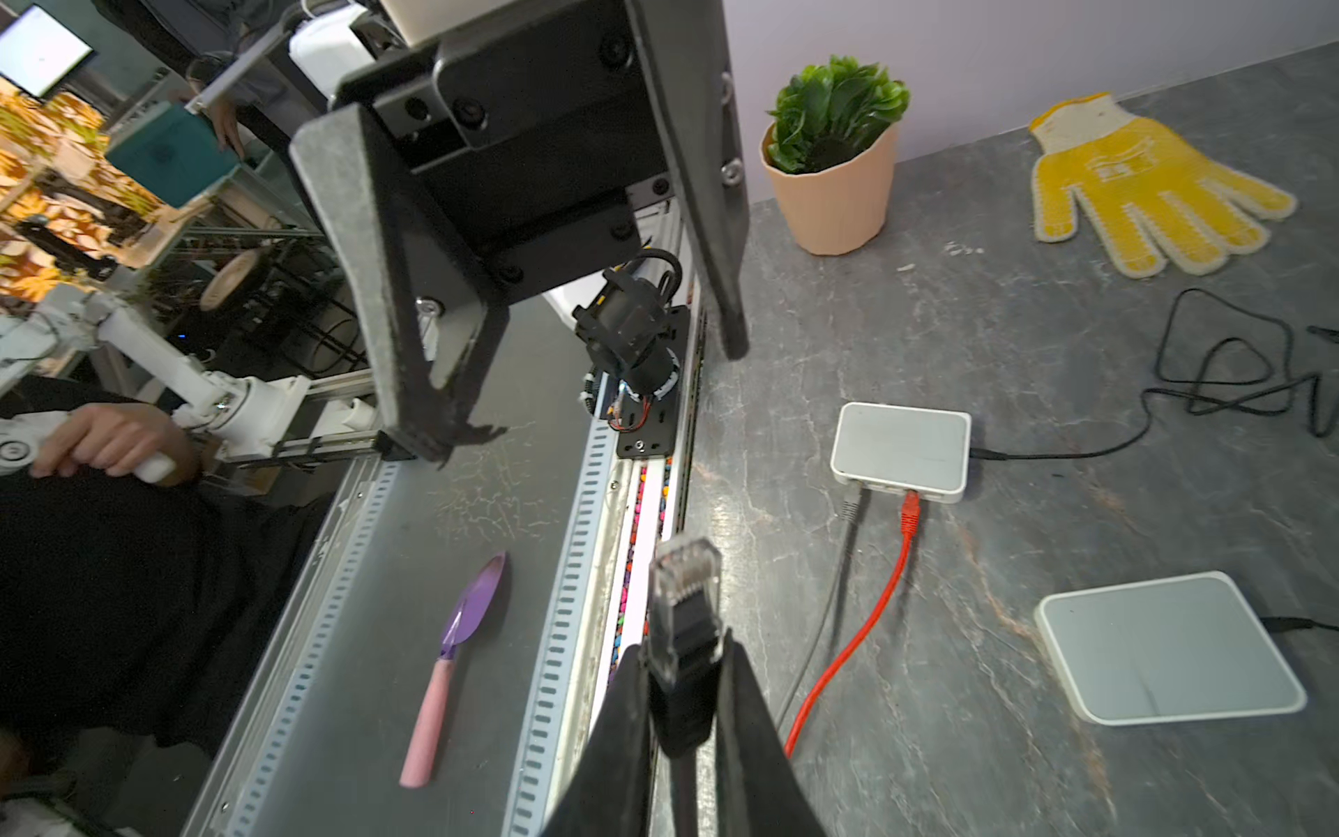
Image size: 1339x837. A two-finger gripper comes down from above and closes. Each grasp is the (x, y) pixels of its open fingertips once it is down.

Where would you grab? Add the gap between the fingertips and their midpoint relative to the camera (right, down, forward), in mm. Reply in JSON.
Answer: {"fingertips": [[832, 520], [928, 538]], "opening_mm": 75, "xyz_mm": [170, 100, 397]}

